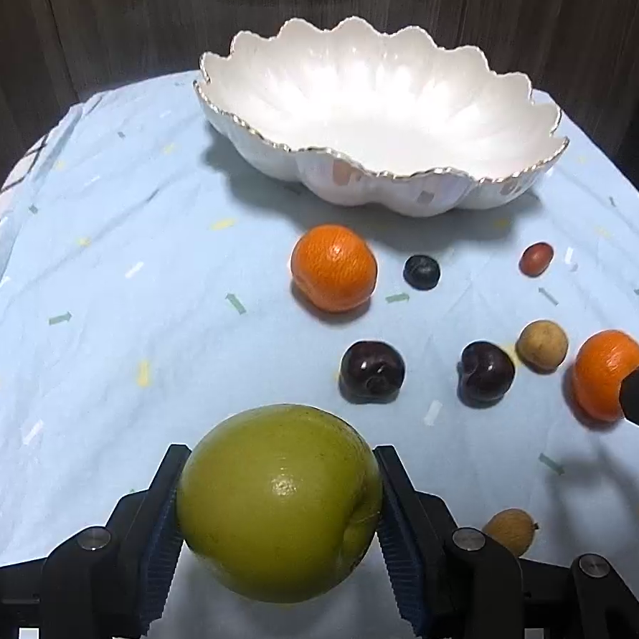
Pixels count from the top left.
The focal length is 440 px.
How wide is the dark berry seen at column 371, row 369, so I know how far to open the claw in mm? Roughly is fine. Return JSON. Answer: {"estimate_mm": 30}
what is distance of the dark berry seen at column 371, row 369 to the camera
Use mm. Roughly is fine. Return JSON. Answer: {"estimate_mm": 191}
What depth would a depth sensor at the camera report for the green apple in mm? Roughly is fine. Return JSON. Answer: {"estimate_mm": 80}
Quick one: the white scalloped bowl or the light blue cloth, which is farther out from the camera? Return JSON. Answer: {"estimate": "white scalloped bowl"}
